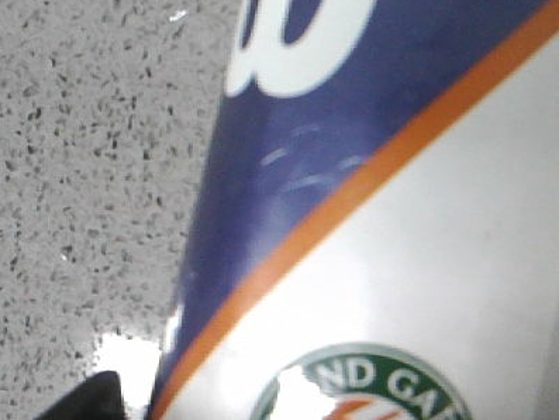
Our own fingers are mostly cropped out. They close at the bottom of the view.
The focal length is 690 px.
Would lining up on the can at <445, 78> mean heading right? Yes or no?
Yes.
